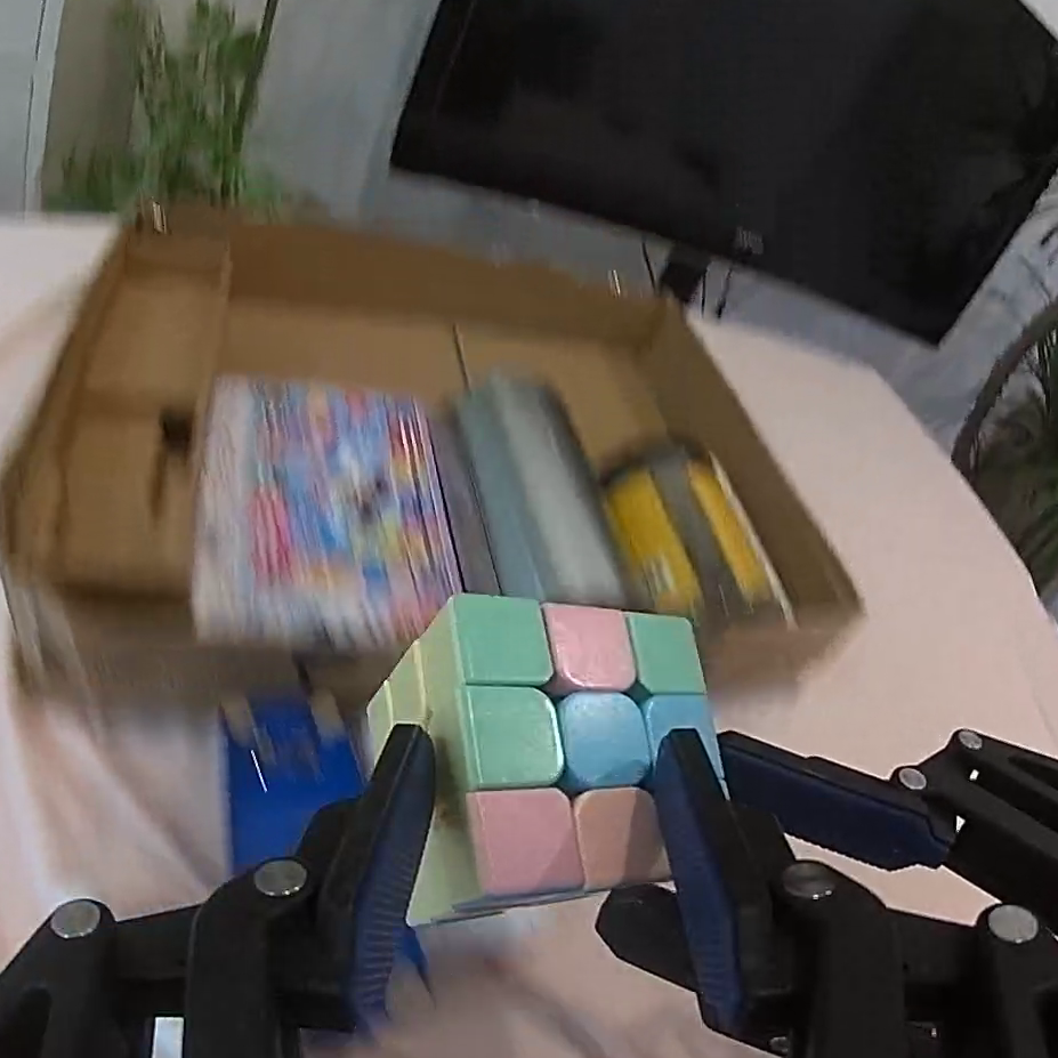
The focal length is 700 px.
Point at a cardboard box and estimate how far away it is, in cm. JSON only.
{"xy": [199, 301], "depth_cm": 38.6}
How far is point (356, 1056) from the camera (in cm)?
21.0
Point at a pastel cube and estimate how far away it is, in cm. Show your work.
Pixel: (598, 724)
Edges: (602, 690), (606, 787)
Apparent span = sqrt((606 - 602)^2 + (787 - 690)^2) = 97 px
Actual span ≈ 1.8 cm
Distance = focal length * actual span / apparent span = 700 * 1.8 / 97 = 13.0 cm
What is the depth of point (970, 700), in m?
0.512
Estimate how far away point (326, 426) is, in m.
0.374
